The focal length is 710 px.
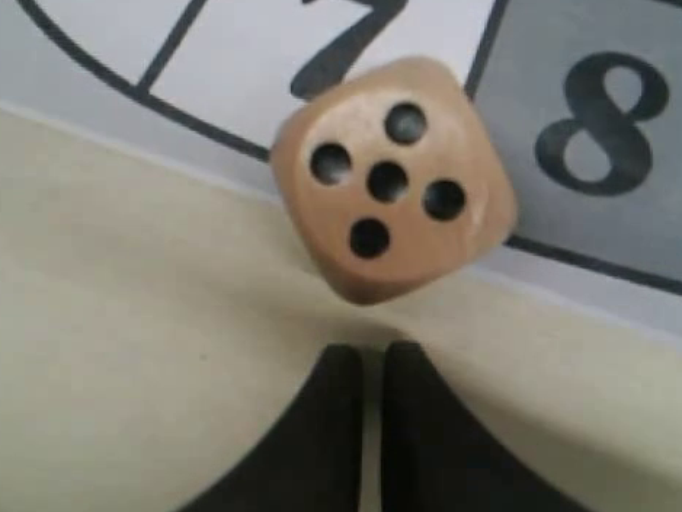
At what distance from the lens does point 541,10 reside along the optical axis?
0.391 ft

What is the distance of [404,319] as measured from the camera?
12.5 centimetres

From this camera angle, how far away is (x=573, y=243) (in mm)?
122

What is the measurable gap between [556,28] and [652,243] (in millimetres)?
40

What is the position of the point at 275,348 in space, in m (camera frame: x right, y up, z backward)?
(-0.012, -0.016, -0.127)

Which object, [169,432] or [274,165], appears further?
[169,432]

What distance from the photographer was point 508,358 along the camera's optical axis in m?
0.124

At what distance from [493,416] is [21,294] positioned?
0.283ft

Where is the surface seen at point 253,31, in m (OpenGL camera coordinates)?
(-0.015, 0.039, -0.123)

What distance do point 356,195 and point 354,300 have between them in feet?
0.054

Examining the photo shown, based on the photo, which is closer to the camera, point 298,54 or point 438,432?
point 438,432

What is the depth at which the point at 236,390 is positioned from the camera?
129 mm

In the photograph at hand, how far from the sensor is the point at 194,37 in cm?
12.4

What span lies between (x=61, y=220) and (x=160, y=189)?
0.061 feet

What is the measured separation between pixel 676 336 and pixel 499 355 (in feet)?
0.097

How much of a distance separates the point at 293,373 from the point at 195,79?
0.054 m

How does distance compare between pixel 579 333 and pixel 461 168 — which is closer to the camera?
pixel 461 168

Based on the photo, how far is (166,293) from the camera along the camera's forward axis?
12.8cm

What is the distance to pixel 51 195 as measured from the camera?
0.128 meters

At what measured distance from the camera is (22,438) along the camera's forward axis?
13.2 centimetres

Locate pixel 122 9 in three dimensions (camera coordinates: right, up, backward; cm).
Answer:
(-3.8, 4.3, -12.5)
